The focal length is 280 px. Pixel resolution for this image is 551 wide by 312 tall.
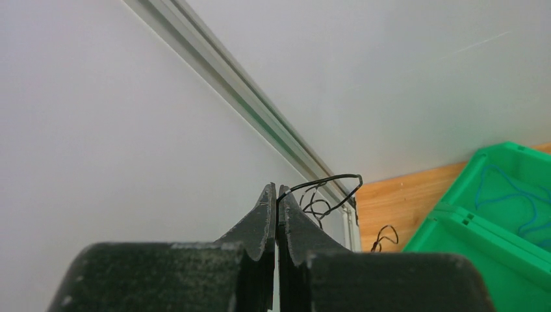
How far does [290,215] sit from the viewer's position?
10.0 cm

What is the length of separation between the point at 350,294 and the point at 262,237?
0.174 feet

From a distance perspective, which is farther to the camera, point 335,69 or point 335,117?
point 335,117

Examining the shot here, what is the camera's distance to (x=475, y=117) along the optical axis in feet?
1.23

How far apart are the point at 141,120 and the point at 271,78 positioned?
165 millimetres

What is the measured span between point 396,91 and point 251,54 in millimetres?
181

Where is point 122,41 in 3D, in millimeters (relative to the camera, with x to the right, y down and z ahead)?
(-130, -96, 229)

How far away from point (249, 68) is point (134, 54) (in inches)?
5.05

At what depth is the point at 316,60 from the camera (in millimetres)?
315

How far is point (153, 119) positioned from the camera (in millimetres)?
234

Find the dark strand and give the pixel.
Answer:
(328,181)

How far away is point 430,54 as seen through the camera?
11.87 inches

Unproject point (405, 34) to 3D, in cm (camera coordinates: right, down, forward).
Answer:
(12.8, -12.7, 28.4)

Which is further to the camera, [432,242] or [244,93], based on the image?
[432,242]

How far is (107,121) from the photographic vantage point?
0.654ft

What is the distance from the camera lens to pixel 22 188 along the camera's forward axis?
14.8 centimetres

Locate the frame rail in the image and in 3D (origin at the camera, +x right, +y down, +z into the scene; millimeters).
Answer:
(260, 110), at (-26, -60, 355)

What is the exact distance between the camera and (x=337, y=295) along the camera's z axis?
31 millimetres

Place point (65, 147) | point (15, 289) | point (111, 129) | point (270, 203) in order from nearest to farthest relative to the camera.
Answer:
1. point (270, 203)
2. point (15, 289)
3. point (65, 147)
4. point (111, 129)
